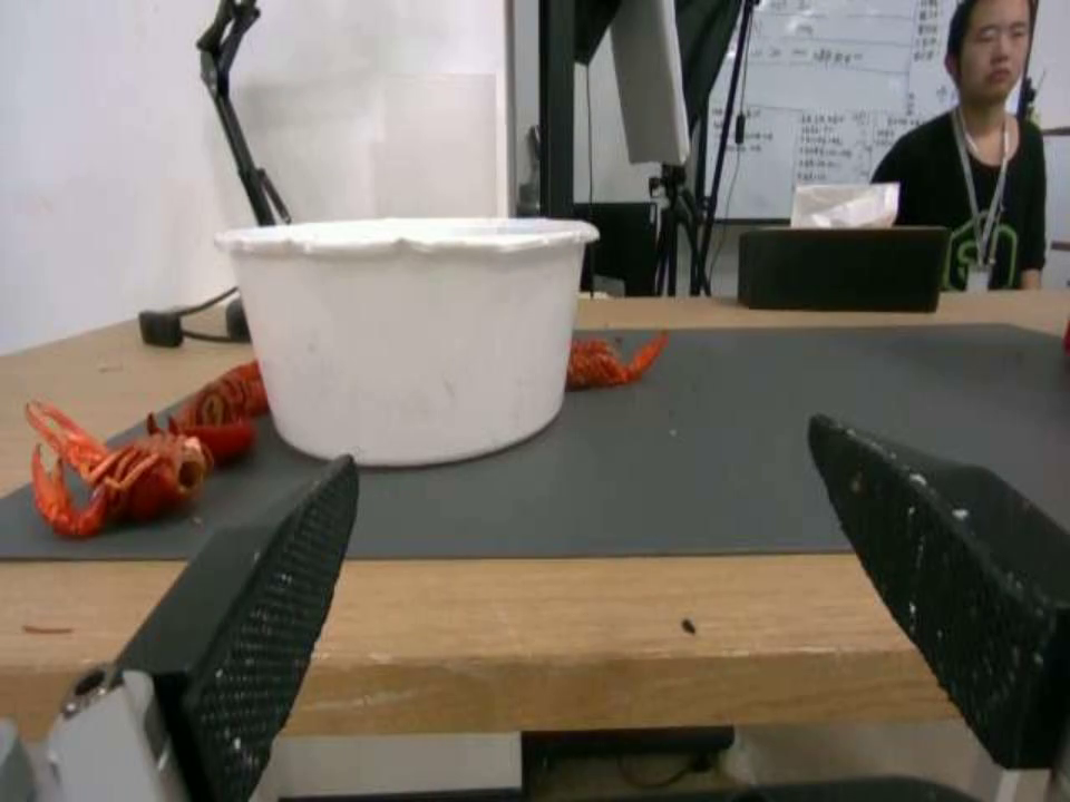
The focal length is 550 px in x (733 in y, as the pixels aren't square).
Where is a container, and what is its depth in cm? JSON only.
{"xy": [410, 338], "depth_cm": 25.9}
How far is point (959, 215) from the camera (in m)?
1.754
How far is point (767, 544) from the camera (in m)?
0.220
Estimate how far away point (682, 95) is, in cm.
122.2
